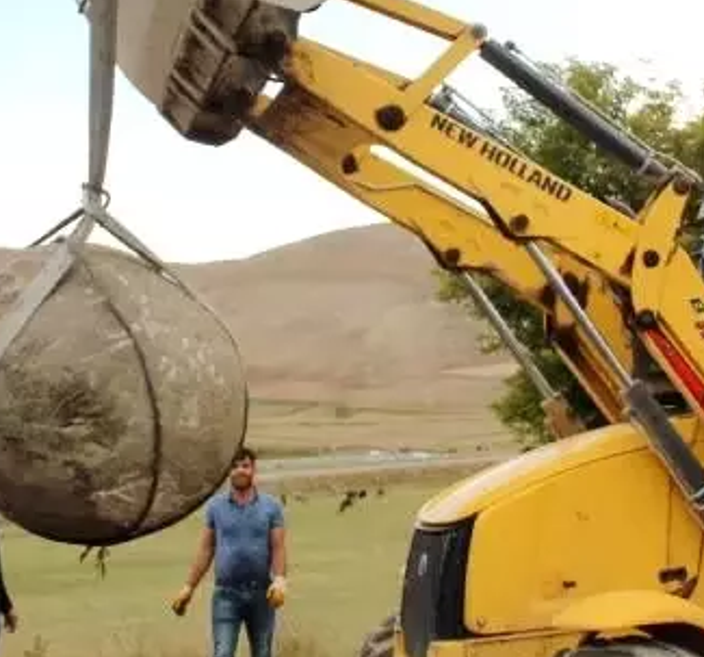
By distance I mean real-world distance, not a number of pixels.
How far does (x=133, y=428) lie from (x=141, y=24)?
1588 millimetres

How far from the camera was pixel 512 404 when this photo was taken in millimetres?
17643

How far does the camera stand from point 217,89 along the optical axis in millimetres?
5907

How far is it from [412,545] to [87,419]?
2095 mm

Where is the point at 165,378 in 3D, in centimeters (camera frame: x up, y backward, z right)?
(-16, -532, -59)

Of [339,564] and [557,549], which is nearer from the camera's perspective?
[557,549]

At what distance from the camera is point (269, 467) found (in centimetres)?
4536

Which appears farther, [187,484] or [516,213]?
[516,213]

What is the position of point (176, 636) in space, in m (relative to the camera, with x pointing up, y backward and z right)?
(-2.72, -14.89, -1.55)

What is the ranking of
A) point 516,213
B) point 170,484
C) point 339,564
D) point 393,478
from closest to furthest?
1. point 170,484
2. point 516,213
3. point 339,564
4. point 393,478

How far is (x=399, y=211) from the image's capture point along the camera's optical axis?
6.44m

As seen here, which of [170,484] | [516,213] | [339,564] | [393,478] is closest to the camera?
[170,484]

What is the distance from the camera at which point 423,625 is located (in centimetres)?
660

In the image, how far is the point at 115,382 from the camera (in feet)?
17.2

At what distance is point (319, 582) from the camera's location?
19726 millimetres

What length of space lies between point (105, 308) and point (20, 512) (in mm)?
712

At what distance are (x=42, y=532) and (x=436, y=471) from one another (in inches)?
1414

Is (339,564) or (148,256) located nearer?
(148,256)

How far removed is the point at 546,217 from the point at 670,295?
1.95 ft

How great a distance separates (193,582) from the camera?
9.93m

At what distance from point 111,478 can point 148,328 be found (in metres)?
0.49

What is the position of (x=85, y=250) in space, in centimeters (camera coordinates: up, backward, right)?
(26, -557, -89)

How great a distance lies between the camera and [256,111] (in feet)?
20.3
